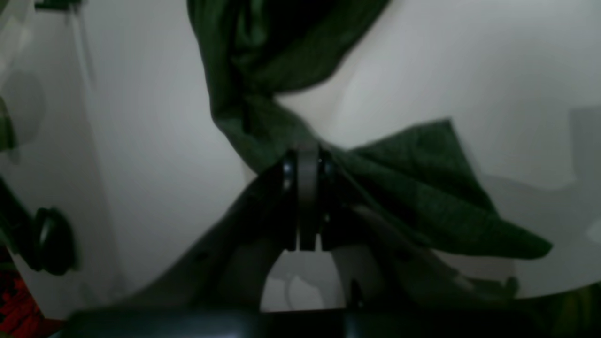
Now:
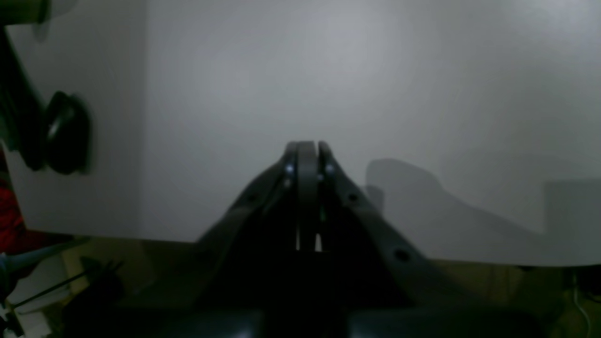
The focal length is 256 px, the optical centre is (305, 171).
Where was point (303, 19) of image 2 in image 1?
[202, 139]
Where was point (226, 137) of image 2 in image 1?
[177, 227]
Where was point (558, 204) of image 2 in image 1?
hidden
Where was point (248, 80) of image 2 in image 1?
[180, 183]
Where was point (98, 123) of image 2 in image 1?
[78, 227]
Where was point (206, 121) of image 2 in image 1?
[160, 216]
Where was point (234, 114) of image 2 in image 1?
[178, 209]
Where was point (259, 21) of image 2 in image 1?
[174, 141]
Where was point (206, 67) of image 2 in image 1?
[148, 175]
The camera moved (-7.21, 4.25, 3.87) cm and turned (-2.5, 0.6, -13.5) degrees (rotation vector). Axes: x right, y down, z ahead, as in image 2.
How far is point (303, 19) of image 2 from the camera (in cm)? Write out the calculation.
Same point in image 1: (202, 139)
Lens distortion: small
With the camera's turn undone = (202, 139) rotated by (2.5, -0.6, 13.5) degrees = (210, 104)
Shift in x = 210 − 303 = -93 px
Pixels from centre = 210 − 305 = -95 px
Depth = (focal length × move right − pixels from centre × move ahead) ÷ shift = (256 × (-7.21) − (-95) × 3.87) ÷ (-93) = (-1845.76 − (-367.65)) ÷ (-93) = -1478.11 ÷ (-93) = 15.9 cm
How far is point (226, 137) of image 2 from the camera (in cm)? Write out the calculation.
Same point in image 1: (177, 227)
Lens distortion: small
With the camera's turn undone = (177, 227) rotated by (2.5, -0.6, 13.5) degrees = (166, 184)
Shift in x = 166 − 226 = -60 px
Pixels from centre = 166 − 305 = -139 px
Depth = (focal length × move right − pixels from centre × move ahead) ÷ shift = (256 × (-7.21) − (-139) × 3.87) ÷ (-60) = (-1845.76 − (-537.93)) ÷ (-60) = -1307.83 ÷ (-60) = 21.8 cm
